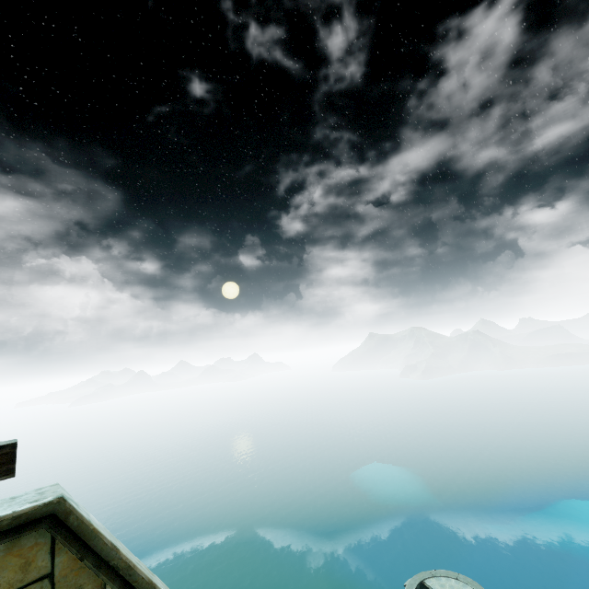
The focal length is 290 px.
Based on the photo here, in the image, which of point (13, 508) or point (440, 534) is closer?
point (13, 508)

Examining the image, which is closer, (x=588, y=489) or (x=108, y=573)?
(x=108, y=573)

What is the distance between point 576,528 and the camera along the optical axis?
56.0m

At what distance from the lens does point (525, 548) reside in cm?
5606

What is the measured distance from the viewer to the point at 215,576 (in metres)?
64.4

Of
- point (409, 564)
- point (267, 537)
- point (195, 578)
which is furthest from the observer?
point (267, 537)

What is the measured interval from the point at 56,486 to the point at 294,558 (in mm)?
85180

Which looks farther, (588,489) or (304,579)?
(588,489)

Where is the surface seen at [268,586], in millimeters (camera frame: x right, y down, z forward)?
(-5288, 58911, 59375)

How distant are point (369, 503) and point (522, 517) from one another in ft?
110

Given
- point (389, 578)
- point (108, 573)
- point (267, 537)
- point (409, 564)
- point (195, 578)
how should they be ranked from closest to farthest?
point (108, 573) < point (389, 578) < point (409, 564) < point (195, 578) < point (267, 537)

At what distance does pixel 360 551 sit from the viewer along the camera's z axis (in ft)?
220

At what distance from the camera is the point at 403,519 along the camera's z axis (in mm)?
71625

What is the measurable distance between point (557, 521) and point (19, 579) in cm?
8926

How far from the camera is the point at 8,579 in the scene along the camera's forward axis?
362 centimetres

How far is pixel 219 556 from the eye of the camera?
6956 centimetres

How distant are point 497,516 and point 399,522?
71.0 feet

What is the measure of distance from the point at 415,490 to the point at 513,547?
23763mm

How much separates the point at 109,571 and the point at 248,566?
84.0 m

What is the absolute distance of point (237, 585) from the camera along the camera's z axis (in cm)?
6100

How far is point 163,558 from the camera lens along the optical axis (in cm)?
7112

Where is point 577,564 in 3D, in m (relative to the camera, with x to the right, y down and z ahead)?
(48.62, 46.40, 50.59)

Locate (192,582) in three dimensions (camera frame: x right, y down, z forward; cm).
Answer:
(-2227, 6299, 6450)
